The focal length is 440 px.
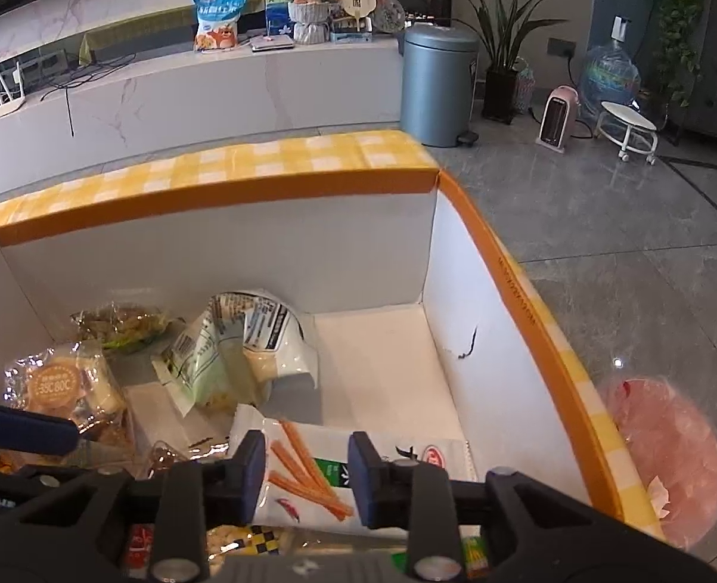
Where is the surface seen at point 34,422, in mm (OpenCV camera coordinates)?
(-137, 53, 147)

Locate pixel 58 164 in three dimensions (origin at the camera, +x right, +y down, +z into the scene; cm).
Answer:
(-104.0, -48.4, 127.6)

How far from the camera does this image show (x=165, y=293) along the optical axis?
0.269m

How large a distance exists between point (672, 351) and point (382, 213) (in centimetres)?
95.5

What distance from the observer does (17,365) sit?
198 millimetres

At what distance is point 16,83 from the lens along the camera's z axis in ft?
3.832

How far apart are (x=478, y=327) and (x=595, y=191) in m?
1.381

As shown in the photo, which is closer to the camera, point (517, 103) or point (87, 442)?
point (87, 442)

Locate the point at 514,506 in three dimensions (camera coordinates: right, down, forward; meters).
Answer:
(0.030, 0.039, 0.073)

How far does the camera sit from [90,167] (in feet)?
4.375

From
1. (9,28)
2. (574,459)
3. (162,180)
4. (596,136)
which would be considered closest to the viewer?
(574,459)

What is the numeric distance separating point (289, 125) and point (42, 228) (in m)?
1.376

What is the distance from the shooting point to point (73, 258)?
23.6 centimetres

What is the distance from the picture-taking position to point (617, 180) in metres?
1.408

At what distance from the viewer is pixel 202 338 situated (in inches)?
8.32

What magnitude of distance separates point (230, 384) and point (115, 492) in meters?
0.146

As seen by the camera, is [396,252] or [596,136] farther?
[596,136]

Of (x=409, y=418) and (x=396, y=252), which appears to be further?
(x=396, y=252)

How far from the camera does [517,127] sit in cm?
164.3

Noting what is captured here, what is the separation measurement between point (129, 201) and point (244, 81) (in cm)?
130.7

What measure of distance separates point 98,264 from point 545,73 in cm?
214.3

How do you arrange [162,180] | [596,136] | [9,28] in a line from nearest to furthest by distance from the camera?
1. [162,180]
2. [9,28]
3. [596,136]

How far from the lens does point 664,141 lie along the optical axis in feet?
5.927
